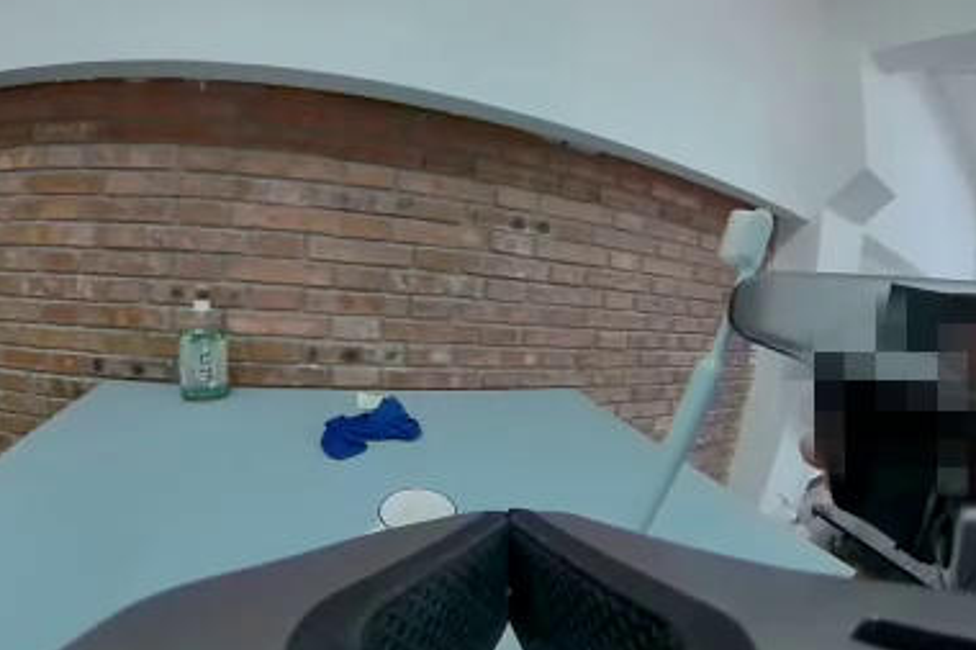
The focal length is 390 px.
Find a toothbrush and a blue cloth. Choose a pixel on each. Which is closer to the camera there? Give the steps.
Toothbrush: at (697, 381), depth ≈ 14.5 cm
Blue cloth: at (368, 430), depth ≈ 66.9 cm
Comparison: 14.5 < 66.9
Closer: toothbrush
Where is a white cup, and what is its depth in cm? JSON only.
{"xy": [417, 507], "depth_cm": 38.3}
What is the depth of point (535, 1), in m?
0.744
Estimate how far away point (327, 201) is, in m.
0.810
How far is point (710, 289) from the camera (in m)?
1.307
